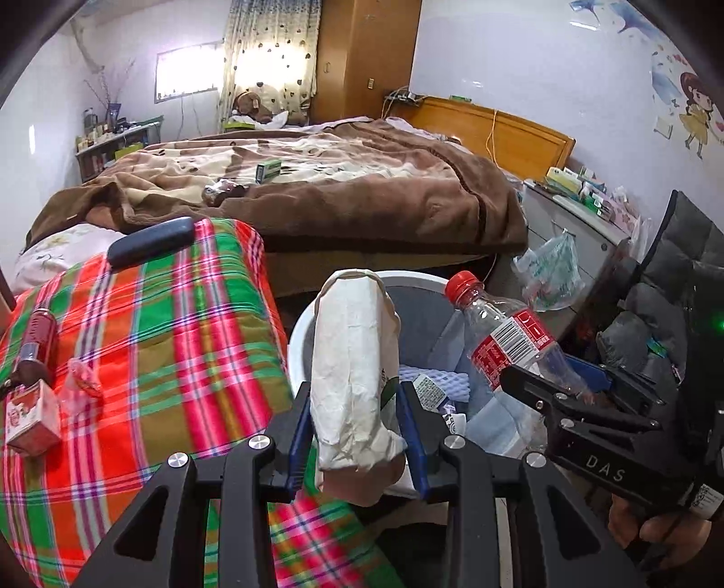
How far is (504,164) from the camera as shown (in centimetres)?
108.7

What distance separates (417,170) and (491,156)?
1.997 ft

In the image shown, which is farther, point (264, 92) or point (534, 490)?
point (264, 92)

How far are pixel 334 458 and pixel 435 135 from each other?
5.566ft

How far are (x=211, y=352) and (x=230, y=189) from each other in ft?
1.917

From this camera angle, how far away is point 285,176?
756 mm

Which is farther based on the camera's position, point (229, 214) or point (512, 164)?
point (512, 164)

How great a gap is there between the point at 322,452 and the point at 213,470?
0.112 ft

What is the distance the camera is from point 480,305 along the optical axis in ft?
0.625

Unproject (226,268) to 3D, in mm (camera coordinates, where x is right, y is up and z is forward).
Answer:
(-157, 58, 300)

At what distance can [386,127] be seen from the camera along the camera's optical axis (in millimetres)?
1437

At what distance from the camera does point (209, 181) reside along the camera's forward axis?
67.1cm

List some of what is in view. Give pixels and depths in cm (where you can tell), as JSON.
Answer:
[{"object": "red can", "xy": [39, 335]}, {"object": "dark case", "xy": [152, 239], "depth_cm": 30.0}, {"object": "clear wrapper", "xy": [80, 379]}, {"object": "white trash bin", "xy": [298, 329], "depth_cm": 24.4}, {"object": "plaid-covered table", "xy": [158, 325], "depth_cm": 22.4}, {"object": "crumpled white paper bag", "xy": [356, 371], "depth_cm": 9.0}]

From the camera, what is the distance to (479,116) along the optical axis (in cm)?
111.8

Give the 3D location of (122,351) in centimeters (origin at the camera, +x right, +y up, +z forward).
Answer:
(-22.6, -3.2, 19.5)

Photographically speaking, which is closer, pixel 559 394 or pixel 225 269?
pixel 559 394

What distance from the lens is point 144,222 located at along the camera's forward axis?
45.2 centimetres

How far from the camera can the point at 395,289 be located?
1.060 feet
